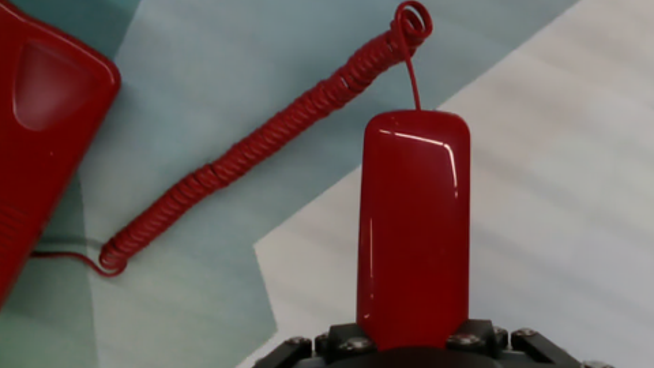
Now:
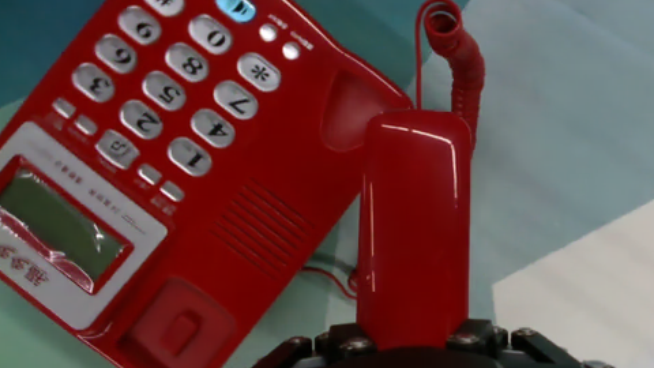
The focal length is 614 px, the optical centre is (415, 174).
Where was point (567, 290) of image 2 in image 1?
[332, 244]
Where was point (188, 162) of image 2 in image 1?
out of view
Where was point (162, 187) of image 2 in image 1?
out of view
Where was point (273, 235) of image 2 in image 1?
out of view
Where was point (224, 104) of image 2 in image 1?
out of view
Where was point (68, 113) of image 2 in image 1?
out of view
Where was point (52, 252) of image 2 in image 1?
out of view
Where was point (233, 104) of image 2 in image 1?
out of view
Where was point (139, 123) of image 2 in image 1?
out of view
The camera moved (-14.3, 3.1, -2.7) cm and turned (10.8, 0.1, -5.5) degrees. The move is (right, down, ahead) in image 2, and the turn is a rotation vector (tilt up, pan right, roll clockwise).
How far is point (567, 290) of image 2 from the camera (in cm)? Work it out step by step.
Match in image 1: (332, 244)
Lens distortion: small
Without the rotation = (332, 244) rotated by (-10.8, -0.1, 5.5) degrees = (315, 356)
Disparity in x = 315 - 567 = -252 px
Pixels from centre = 315 - 415 = -100 px
Depth = (focal length * move right - pixels from centre * move ahead) / disparity = (614 * (-14.3) - (-100) * (-2.7)) / (-252) = (-8780.2 - 270) / (-252) = -9050.2 / (-252) = 35.9 cm
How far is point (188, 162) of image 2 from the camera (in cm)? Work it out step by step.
Match in image 1: out of view, so can't triangulate
Depth ~ 31.5 cm
